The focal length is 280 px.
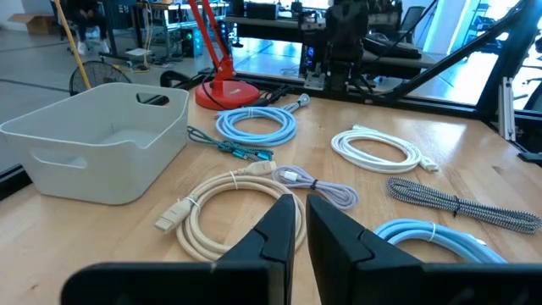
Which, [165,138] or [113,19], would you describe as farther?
[113,19]

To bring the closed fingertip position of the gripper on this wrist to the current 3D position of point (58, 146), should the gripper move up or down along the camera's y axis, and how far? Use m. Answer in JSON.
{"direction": "up", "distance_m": 0.027}

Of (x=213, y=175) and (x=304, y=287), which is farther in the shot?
(x=213, y=175)

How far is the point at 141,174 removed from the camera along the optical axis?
1.015ft

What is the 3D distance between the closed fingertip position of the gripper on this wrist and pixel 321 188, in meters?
0.246

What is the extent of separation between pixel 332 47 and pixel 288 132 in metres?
0.319

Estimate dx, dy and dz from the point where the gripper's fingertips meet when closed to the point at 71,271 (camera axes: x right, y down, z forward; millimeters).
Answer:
(-184, 81, 125)

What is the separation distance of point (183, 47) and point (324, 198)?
16.826 feet

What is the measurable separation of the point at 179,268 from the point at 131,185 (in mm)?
307

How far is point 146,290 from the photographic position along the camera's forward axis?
36 millimetres

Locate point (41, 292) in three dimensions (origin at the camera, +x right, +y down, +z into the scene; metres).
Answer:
(-0.185, 0.110, 0.217)

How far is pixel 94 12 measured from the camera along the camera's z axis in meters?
3.565

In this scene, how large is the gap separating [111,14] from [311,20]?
4.215 metres

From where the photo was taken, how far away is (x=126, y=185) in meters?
0.302

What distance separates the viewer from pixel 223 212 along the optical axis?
12.36 inches

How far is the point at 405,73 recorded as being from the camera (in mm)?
963

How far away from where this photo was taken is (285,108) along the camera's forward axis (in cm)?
60.3

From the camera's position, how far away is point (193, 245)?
262 mm

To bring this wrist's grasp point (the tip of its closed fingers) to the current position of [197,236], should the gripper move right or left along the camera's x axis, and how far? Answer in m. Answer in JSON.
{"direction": "left", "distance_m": 0.083}

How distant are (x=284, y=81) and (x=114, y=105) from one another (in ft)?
1.516

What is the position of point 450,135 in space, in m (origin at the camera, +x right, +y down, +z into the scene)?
(0.368, -0.040, 0.563)

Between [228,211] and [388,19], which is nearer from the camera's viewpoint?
[228,211]

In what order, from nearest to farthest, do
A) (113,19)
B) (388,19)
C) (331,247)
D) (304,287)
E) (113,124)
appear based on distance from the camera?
(331,247)
(304,287)
(113,124)
(388,19)
(113,19)

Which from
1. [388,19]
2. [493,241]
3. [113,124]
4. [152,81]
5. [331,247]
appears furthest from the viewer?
[152,81]

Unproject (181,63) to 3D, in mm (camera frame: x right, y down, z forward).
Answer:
(-1472, -1486, 4402)

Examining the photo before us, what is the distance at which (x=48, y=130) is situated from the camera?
0.326 meters

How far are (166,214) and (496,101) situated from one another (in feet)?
2.486
